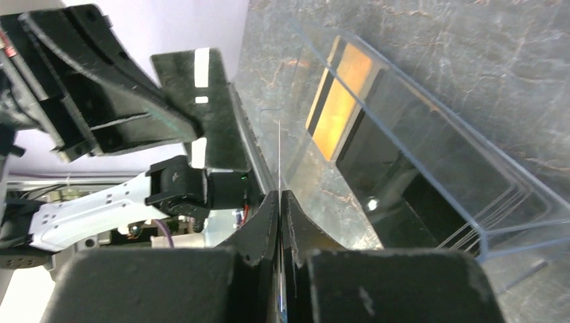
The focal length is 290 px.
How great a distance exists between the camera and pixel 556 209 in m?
0.12

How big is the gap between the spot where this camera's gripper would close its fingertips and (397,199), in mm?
83

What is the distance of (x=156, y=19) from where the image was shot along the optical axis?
1.830 ft

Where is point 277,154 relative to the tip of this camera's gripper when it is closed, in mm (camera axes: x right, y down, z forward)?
(-8, -28, 246)

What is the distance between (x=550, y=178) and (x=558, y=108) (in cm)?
2.8

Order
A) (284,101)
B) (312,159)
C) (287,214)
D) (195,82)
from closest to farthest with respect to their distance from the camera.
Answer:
(287,214) < (195,82) < (312,159) < (284,101)

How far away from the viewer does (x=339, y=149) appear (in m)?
0.24

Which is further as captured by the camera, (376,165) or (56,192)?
(56,192)

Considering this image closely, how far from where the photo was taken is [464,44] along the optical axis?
152 mm

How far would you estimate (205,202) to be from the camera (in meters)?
0.43

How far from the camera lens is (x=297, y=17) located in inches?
13.26

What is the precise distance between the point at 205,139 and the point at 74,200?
0.36 metres

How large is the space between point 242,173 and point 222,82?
314 millimetres

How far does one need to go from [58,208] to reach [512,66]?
553mm

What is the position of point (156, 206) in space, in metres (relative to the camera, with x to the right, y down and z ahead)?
(-0.182, 0.063, 0.414)

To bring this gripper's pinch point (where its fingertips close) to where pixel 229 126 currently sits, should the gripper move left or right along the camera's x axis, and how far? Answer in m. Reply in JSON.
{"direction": "left", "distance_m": 0.035}

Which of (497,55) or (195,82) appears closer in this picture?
(497,55)

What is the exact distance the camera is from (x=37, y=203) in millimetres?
458

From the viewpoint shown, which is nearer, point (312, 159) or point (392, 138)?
point (392, 138)

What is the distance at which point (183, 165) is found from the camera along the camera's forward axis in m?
0.43

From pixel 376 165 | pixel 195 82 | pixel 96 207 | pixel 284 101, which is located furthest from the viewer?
pixel 96 207

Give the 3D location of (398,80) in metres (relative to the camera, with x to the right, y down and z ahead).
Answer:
(0.077, -0.055, 0.193)

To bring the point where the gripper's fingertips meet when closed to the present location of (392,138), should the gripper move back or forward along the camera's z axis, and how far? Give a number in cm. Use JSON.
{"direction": "forward", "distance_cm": 3.4}

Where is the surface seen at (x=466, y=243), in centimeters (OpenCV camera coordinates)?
(9.0, 4.0, 14.2)

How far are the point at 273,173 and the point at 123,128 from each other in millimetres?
222

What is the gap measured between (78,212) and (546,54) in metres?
0.52

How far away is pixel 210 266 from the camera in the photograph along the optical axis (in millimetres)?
33
